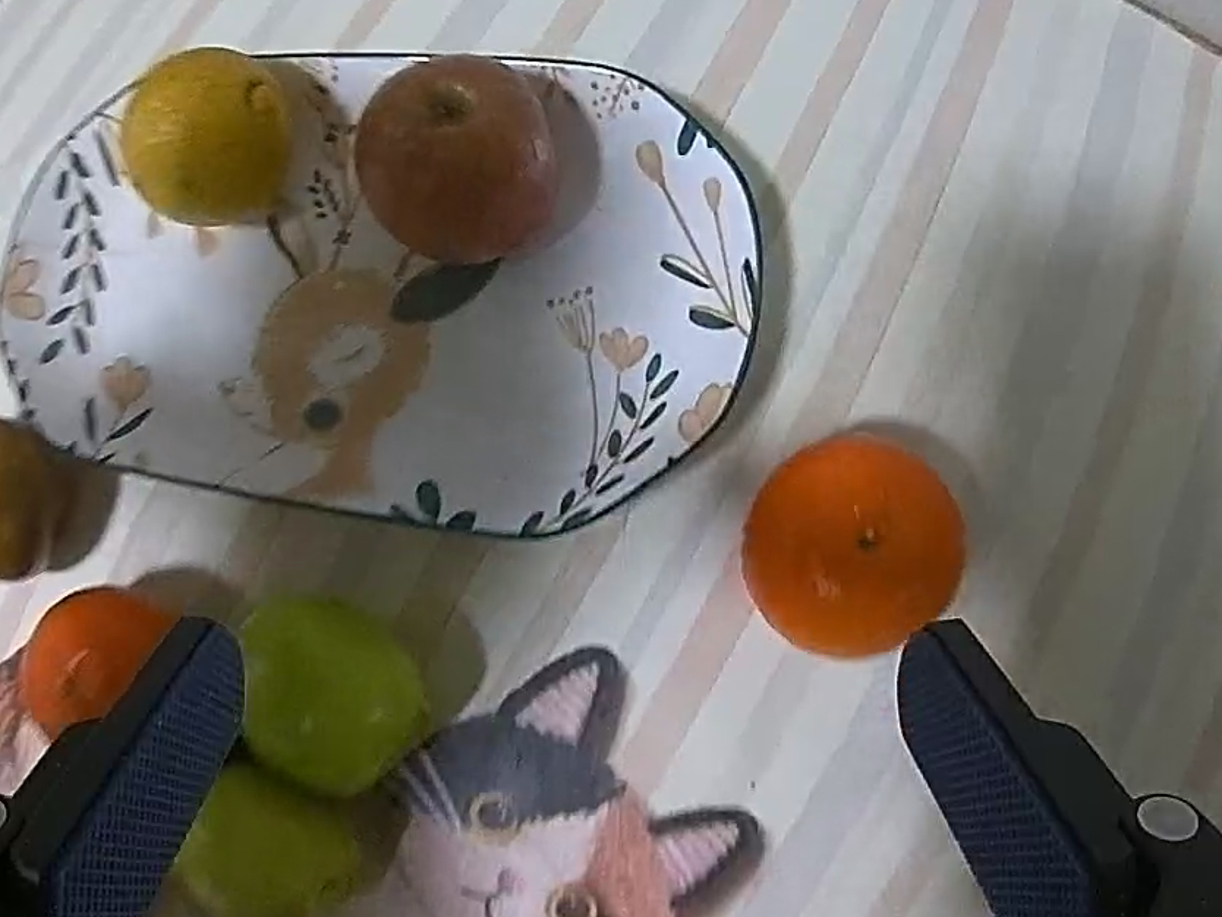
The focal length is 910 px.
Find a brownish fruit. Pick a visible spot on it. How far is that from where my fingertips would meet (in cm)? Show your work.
Where the fingertips would meet: at (574, 632), depth ≈ 12.9 cm
Brownish fruit: at (454, 156), depth ≈ 25.0 cm
Forward = object depth − fingertip depth = 25.0 − 12.9 = 12.1 cm
Right of the fingertips ≈ -3.3 cm
Down from the fingertips ≈ -10.1 cm
Straight-line distance = √(forward² + right² + down²) = √(12.1² + (-3.3)² + (-10.1)²) = 16.1 cm
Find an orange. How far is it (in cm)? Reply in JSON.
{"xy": [853, 533], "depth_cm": 22.7}
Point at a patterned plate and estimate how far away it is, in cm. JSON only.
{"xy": [299, 361], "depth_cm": 30.0}
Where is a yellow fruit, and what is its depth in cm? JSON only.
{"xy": [202, 129], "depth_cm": 26.5}
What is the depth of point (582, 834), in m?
0.257
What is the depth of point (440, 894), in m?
0.256
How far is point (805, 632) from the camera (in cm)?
23.6
